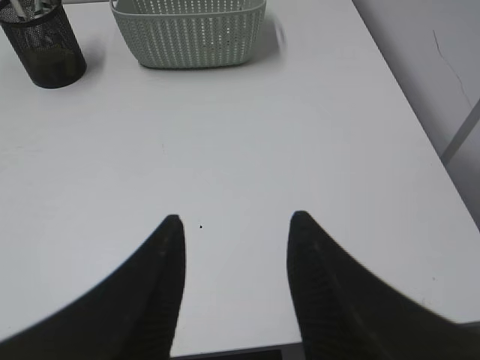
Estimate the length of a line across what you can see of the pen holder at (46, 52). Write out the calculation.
Real size: about 7.4 cm
Edge pixels: (14, 50), (71, 27)
Size in the image = sqrt((71 - 14)^2 + (50 - 27)^2) = 61 px
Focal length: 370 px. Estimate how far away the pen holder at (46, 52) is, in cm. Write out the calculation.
Depth = focal length * real size / size in the image = 370 * 7.4 / 61 = 44.9 cm
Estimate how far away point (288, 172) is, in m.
0.409
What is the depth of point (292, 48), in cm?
54.7
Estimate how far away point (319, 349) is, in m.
0.088
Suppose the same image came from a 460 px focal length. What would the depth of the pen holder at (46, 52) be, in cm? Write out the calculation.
Depth = focal length * real size / size in the image = 460 * 7.4 / 61 = 55.8 cm
